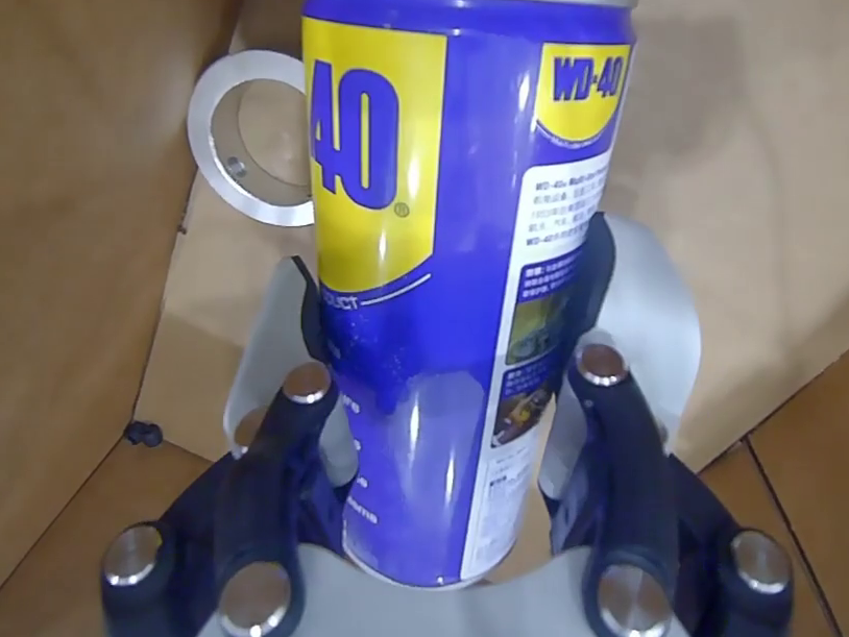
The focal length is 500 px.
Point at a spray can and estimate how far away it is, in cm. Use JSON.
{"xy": [469, 39], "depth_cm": 7.1}
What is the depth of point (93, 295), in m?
0.13
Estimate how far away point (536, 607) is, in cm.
5.7
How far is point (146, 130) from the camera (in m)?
0.12
